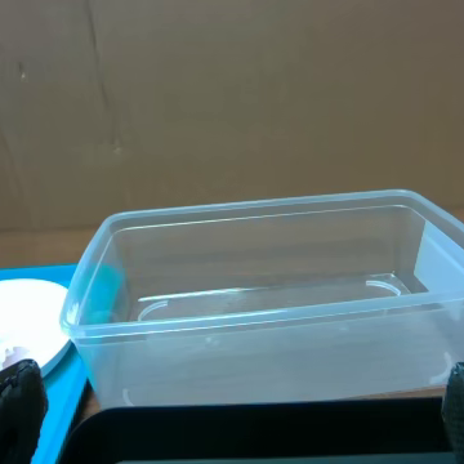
How far apart sideways are the gripper tips and the plate located at <12, 313>, and in what direction, in cm? Roughly is fine. -> Left by 23 centimeters
What is the remaining forward travel for the fingers to reach the plate located at <12, 313>, in cm? Roughly is fine. -> About 27 centimeters
